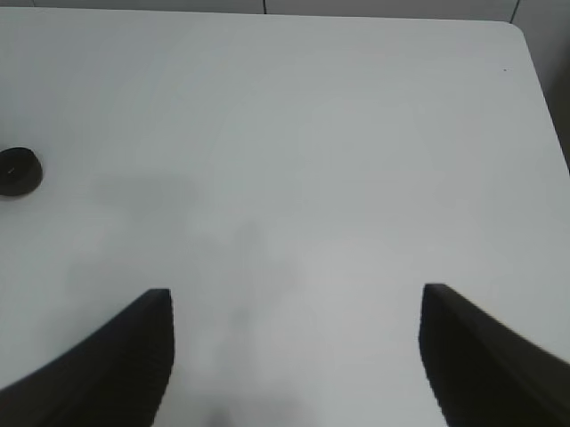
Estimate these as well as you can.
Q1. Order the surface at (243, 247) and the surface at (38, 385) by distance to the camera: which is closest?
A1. surface at (38, 385)

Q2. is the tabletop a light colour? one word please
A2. yes

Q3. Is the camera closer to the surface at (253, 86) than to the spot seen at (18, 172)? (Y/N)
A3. N

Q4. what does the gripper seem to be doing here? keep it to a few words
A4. hovering open over a table

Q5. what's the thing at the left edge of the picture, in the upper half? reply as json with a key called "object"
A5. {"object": "small round black object"}

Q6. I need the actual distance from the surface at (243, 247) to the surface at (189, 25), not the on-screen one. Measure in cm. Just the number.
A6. 33.6

